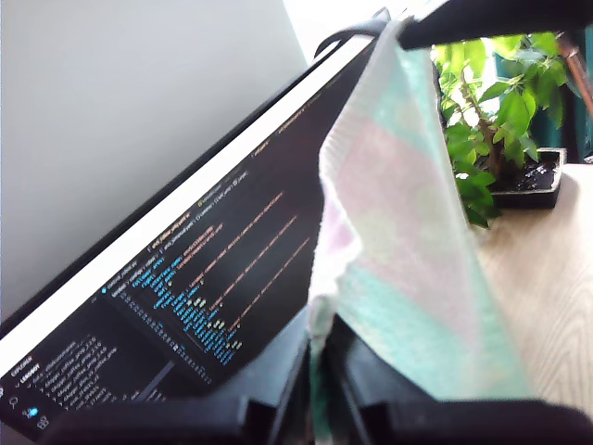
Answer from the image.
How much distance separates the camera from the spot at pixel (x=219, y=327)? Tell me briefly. Close to 38.9 cm.
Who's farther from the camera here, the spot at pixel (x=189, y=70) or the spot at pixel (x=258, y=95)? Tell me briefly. Probably the spot at pixel (x=258, y=95).
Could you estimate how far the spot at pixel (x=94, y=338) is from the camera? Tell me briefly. Close to 31.5 cm.
